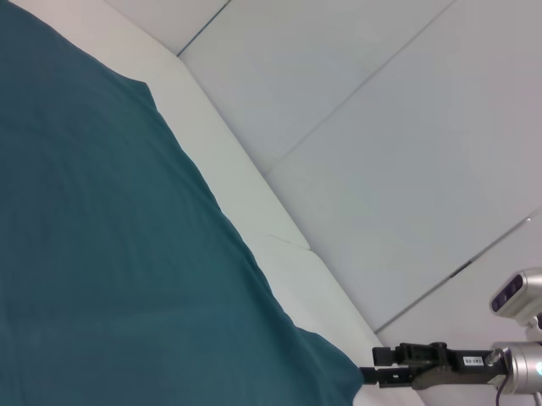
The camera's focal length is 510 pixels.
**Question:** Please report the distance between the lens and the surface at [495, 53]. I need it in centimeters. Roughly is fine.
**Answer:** Around 89cm.

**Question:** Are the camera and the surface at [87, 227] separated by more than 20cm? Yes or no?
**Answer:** Yes.

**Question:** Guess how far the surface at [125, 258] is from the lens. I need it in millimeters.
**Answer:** Around 422mm.

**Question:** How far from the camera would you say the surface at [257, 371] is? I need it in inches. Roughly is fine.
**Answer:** Around 18in.

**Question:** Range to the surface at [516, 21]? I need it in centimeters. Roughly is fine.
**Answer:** Around 88cm.

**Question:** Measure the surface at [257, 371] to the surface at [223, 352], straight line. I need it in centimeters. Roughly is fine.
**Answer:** Around 4cm.

